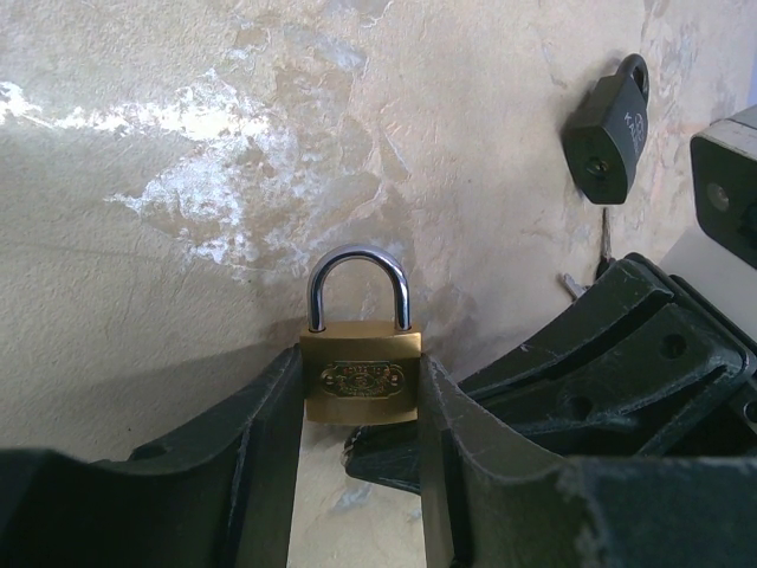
Suppose the shackle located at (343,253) is pushed on its right side, camera view. Does it slide toward the black padlock located at (606,133)?
=> No.
To avoid crossing, the arm entering from the image's left edge should take which object, the black padlock located at (606,133) or the brass padlock located at (361,366)?
=> The brass padlock.
Towing the shackle and the black padlock located at (606,133) away from the lens together, is the shackle the trailing one?
=> Yes.
If you read the image row by row starting at the bottom edge, which of the shackle or the brass padlock located at (361,366) comes up first?
=> The brass padlock.
